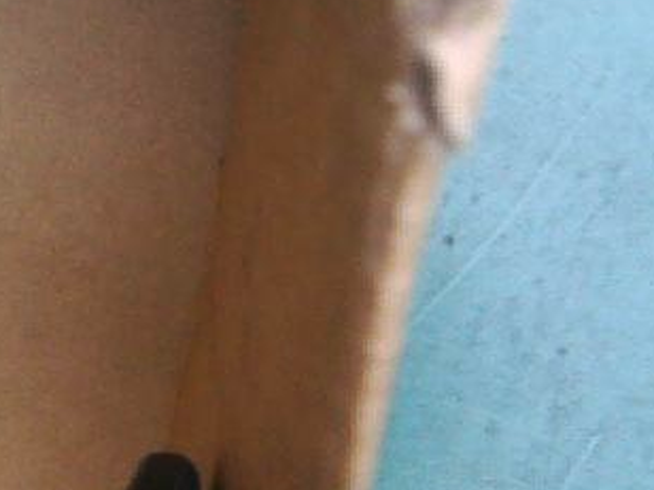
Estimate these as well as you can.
Q1. what is distance of point (x=631, y=149) to the camera
I need it in cm. Round it. Digits only.
A1. 21

Q2. Please tell me the depth of point (x=640, y=257) as seen from the camera. I need it in cm. Round it. Digits only.
A2. 21

Q3. Say whether point (x=557, y=166) sits closer to the lens than point (x=75, y=45) does.
A3. No

Q4. Depth reading at point (x=69, y=30)? I need it in cm. Round it. Digits only.
A4. 18

Q5. From this vantage point, how far off is point (x=85, y=418)? I need it in cm. Round it. Digits only.
A5. 19

Q6. More than 10 cm between the camera and point (x=141, y=397)?
A6. Yes

